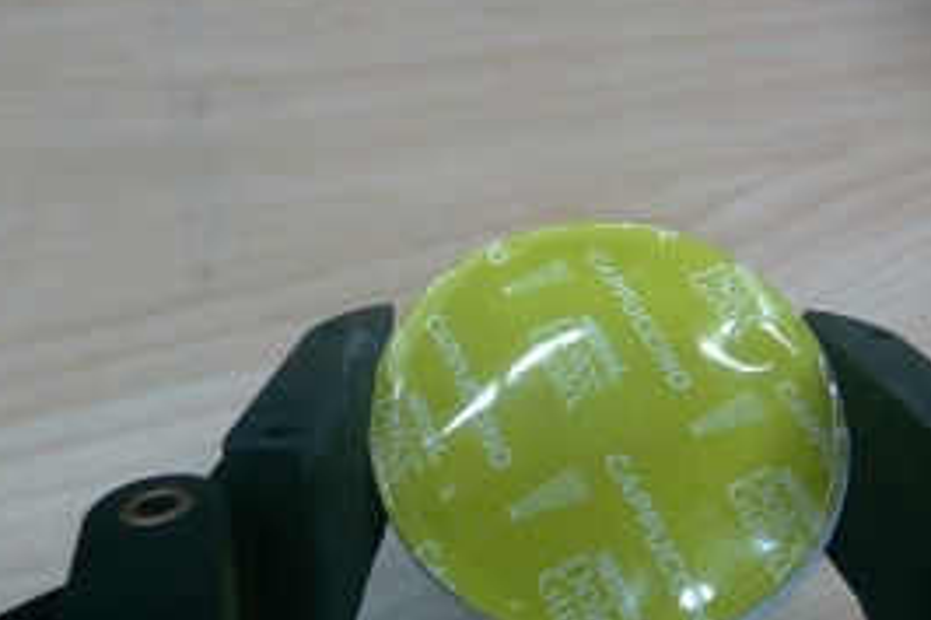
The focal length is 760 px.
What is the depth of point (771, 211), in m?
0.20
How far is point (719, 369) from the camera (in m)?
0.07
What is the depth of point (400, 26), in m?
0.25
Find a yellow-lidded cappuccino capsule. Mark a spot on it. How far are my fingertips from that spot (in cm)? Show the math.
Where the fingertips would meet: at (590, 394), depth ≈ 11.4 cm
Yellow-lidded cappuccino capsule: at (610, 453), depth ≈ 7.1 cm
Forward = object depth − fingertip depth = 7.1 − 11.4 = -4.3 cm
Right of the fingertips ≈ -0.2 cm
Down from the fingertips ≈ 0.3 cm
Distance = √(forward² + right² + down²) = √((-4.3)² + (-0.2)² + 0.3²) = 4.3 cm
